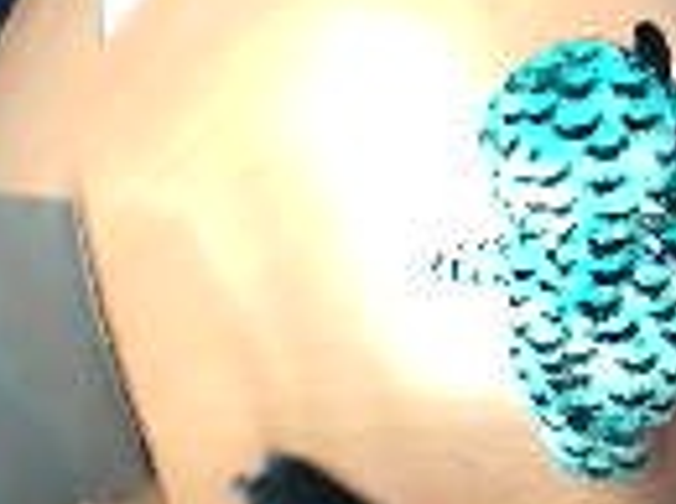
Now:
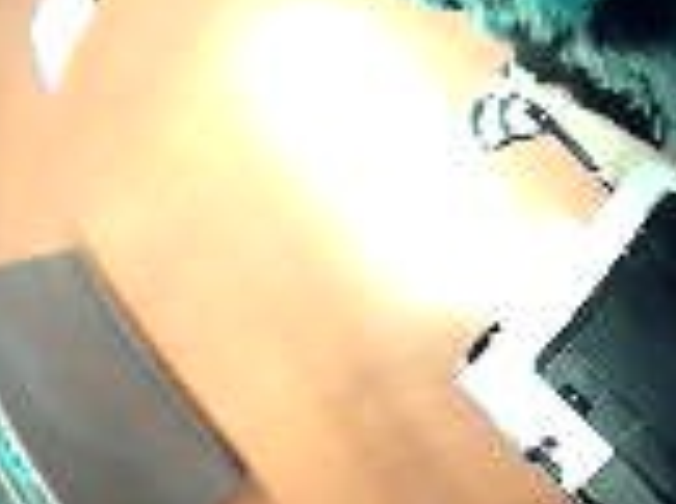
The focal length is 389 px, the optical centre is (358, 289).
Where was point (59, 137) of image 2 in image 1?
[97, 85]
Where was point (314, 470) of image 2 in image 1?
[213, 496]
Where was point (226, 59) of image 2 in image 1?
[258, 67]
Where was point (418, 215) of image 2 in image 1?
[382, 291]
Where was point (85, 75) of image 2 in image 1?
[138, 35]
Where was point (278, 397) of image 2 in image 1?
[200, 414]
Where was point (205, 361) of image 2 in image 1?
[148, 351]
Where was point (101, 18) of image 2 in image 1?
out of view
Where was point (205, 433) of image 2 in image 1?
[127, 419]
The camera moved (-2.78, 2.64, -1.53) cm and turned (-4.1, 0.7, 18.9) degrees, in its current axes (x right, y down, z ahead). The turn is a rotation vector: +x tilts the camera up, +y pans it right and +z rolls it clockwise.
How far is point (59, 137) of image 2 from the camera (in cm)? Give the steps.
Same point in image 1: (97, 85)
Lens distortion: too large to triangulate
Depth by eye ≈ 38.4 cm
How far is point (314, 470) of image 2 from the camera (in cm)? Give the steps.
Same point in image 1: (213, 496)
Lens distortion: too large to triangulate
Depth by eye ≈ 31.9 cm
